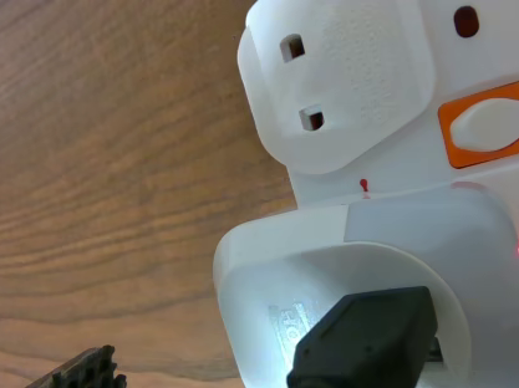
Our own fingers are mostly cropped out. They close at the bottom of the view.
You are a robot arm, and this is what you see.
Question: Would the gripper still be short of the unused outlet at pixel (291, 45) after advancing 8.3 cm in the direction it points? Return a boolean.
Answer: False

Question: Up or down in the image to point at the unused outlet at pixel (291, 45)?
Answer: Up

